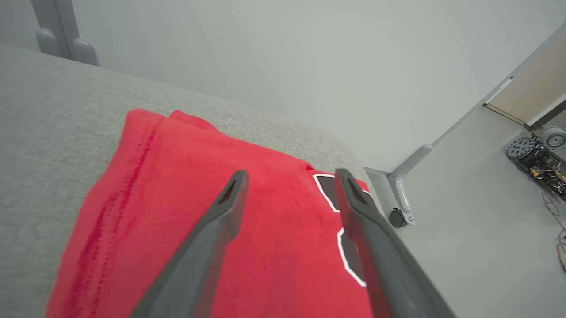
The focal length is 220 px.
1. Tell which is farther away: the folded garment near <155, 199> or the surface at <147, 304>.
folded garment near <155, 199>
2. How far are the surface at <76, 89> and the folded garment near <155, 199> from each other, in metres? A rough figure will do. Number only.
0.17
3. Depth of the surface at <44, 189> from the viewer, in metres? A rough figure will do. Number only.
0.12
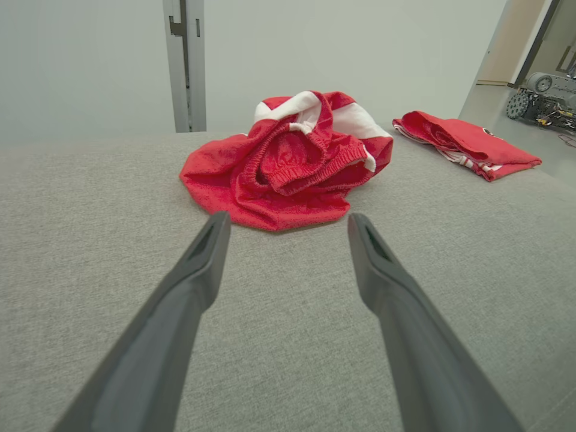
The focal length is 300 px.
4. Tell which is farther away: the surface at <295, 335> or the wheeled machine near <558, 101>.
wheeled machine near <558, 101>
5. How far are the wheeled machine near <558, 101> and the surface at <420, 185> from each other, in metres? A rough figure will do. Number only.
2.74
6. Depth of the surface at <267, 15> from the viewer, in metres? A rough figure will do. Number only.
0.65
